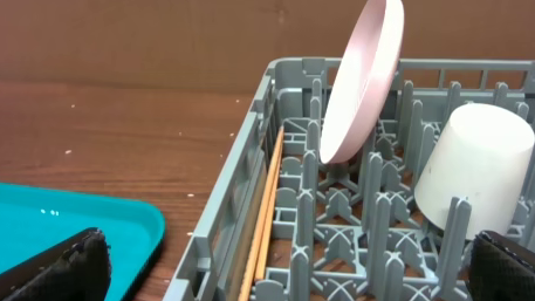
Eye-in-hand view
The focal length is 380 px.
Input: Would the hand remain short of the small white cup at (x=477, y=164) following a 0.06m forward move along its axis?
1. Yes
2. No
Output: 1
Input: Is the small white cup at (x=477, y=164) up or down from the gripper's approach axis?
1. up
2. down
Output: 2
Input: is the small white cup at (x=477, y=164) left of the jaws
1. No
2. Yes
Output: 1
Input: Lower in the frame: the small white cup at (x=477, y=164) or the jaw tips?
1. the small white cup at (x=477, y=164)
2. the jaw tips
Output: 2
